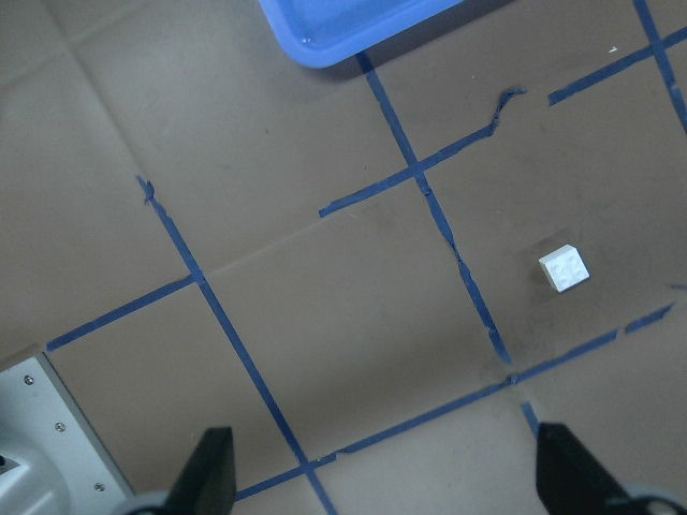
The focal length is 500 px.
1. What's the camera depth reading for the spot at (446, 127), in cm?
47
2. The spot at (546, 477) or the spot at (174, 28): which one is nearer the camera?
spot at (546, 477)
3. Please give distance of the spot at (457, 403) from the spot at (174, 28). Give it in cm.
46
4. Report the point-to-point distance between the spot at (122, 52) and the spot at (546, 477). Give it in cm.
49
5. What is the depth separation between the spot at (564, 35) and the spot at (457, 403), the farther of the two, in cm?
8
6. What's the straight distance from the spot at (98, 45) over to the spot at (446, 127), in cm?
33
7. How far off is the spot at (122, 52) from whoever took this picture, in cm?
46
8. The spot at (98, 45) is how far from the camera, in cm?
46
